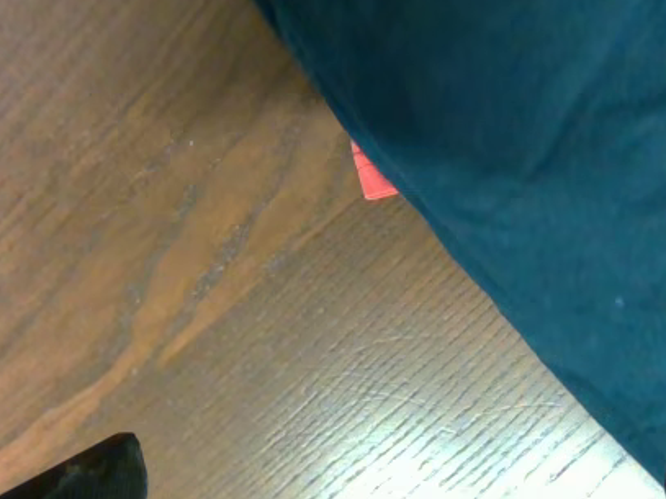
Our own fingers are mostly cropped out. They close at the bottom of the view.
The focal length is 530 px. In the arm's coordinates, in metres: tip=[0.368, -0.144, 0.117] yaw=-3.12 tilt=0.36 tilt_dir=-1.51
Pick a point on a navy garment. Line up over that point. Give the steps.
Navy garment: at (652, 144)
Where the gripper would land: (407, 344)
Gap right in the picture ≈ 0.093 m
Gap up in the picture ≈ 0.080 m
Picture right, in the arm's axes = (cos(yaw), sin(yaw)) = (cos(-3.12), sin(-3.12)) = (-1.000, -0.022)
Picture up, in the arm's axes = (-sin(yaw), cos(yaw)) = (0.022, -1.000)
Move = gap right × picture right + gap up × picture up = 0.093 × (-1.000, -0.022) + 0.080 × (0.022, -1.000) = (-0.091, -0.082) m
Target = tip + move = (0.368, -0.144) + (-0.091, -0.082) = (0.277, -0.226) m
Distance to move = √((-0.091)² + (-0.082)²) = 0.122 m
Lined up before the move (within 0.02 m)? 0.122 ≥ 0.02, so no
